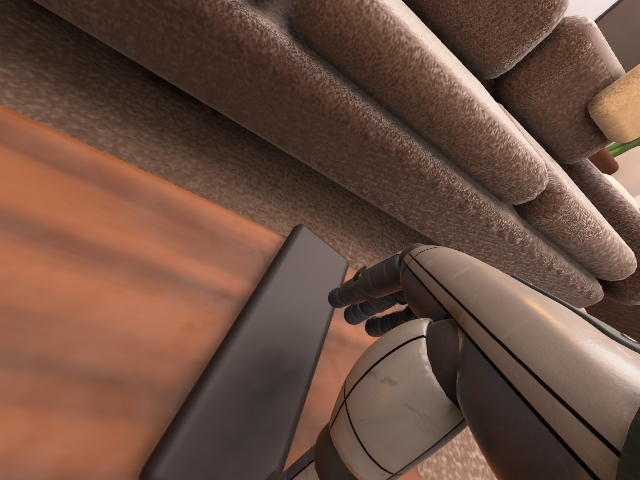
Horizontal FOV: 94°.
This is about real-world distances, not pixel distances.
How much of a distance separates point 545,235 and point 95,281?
1.439m

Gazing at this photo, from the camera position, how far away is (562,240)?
3.819ft

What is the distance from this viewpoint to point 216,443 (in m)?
0.156

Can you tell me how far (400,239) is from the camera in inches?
61.67

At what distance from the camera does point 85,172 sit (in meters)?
0.211

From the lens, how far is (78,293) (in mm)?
171

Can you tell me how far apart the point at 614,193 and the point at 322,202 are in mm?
1590

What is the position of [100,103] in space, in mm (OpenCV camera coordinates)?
(-666, -414, 906)

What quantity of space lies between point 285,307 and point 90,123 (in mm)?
961

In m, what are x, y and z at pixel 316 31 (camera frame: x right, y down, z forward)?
(-0.008, -0.464, 0.665)

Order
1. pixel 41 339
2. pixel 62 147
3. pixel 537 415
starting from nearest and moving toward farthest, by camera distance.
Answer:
pixel 537 415 → pixel 41 339 → pixel 62 147

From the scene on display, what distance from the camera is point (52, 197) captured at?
0.190 meters

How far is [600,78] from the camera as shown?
4.421 ft

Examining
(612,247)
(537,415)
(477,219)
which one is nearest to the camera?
(537,415)

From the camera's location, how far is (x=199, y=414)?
6.24 inches

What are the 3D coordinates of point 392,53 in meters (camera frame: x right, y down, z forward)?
(0.168, -0.432, 0.692)

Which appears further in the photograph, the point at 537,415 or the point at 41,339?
the point at 41,339

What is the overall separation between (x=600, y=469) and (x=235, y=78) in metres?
0.818

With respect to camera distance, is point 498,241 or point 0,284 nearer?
point 0,284

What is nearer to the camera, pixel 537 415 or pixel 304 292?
pixel 537 415

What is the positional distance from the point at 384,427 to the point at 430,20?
5.115 feet

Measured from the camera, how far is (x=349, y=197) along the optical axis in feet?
4.881

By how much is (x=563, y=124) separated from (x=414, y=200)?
1.151 m
